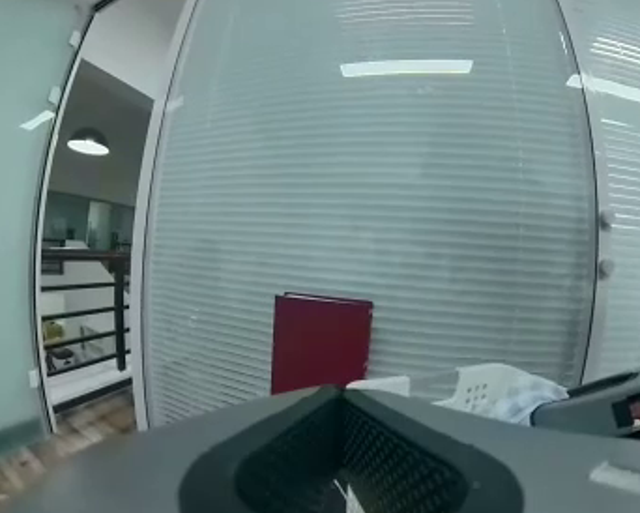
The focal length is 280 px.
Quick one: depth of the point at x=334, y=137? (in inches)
It's 24.0 in away.

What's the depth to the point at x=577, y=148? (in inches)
17.8 in, roughly.

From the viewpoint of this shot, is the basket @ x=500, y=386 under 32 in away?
Yes

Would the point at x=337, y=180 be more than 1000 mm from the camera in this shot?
No

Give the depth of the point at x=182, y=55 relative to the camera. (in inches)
The depth is 29.6 in.

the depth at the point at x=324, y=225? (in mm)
I'd say 613 mm.

